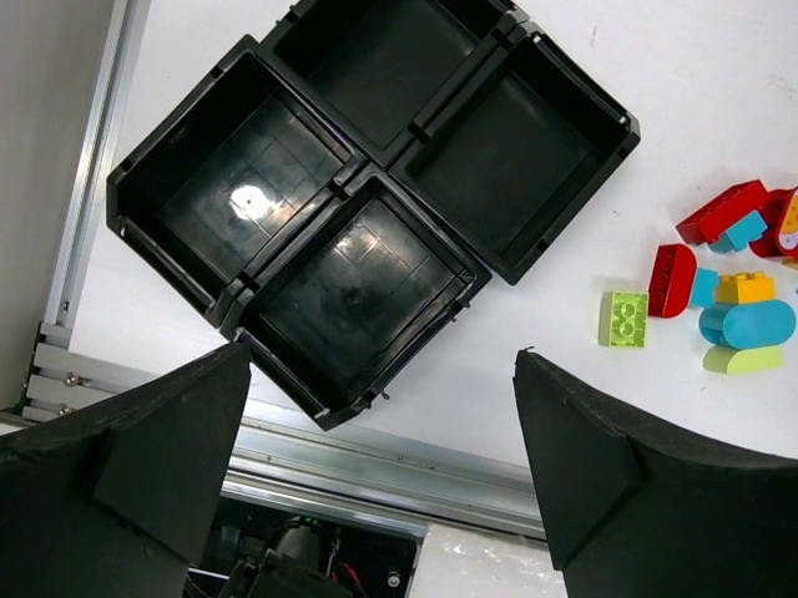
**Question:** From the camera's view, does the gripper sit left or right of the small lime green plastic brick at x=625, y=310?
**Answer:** left

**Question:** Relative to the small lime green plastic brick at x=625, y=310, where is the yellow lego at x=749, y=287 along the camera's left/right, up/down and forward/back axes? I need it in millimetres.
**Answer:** 98 to the right, 20 up, 16 back

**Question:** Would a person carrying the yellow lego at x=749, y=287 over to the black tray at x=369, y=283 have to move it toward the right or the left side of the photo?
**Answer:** left

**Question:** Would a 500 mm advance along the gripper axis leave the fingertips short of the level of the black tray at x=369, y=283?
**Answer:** no

